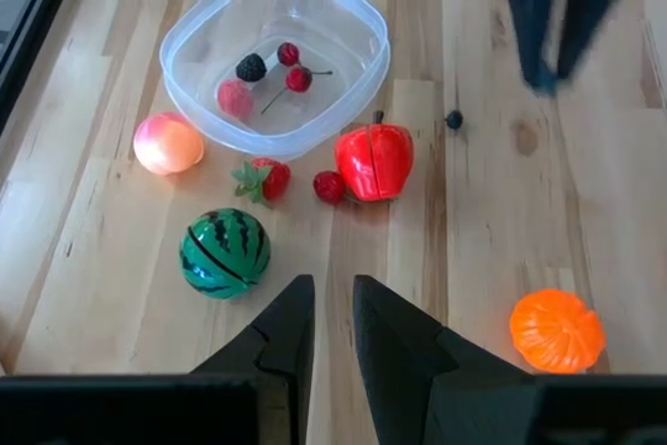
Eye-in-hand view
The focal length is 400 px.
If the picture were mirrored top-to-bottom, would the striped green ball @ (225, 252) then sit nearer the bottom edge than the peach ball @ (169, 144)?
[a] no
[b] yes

[a] no

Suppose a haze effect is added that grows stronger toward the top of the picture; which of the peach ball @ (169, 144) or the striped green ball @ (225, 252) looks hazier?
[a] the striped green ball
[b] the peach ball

[b] the peach ball

